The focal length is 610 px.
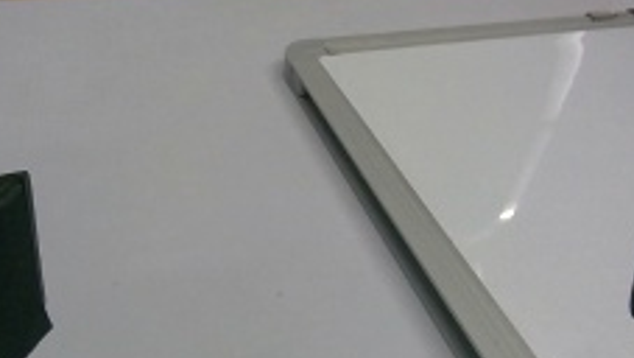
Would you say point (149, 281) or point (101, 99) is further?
point (101, 99)

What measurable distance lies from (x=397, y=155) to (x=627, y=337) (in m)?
0.111

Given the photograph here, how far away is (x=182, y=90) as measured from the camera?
31.5cm

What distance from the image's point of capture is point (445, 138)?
0.282m

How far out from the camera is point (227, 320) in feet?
0.666

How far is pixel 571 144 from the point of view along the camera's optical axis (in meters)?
0.288

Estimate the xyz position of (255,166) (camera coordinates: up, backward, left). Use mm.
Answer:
(6, -269, 28)

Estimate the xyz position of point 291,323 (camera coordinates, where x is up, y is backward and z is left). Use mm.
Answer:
(-49, -205, 9)

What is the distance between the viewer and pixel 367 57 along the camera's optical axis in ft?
1.101

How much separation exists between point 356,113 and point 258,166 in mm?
55

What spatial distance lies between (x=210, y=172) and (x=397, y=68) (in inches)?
4.90

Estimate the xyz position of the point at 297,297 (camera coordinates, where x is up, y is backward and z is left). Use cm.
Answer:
(-4.2, -21.3, 0.7)

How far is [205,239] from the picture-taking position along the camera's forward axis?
232 millimetres

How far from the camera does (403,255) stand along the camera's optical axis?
0.230 meters

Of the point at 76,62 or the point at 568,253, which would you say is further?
the point at 76,62

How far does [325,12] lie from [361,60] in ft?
0.276

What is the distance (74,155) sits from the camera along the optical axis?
0.267 meters

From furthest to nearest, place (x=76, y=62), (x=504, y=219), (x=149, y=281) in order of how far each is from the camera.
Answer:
(x=76, y=62)
(x=504, y=219)
(x=149, y=281)

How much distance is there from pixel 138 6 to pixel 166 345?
27.0cm

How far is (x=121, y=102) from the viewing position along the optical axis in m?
0.302

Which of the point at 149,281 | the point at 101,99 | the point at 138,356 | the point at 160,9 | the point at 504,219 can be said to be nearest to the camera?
the point at 138,356

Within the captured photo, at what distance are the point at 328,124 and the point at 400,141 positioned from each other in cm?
3.4
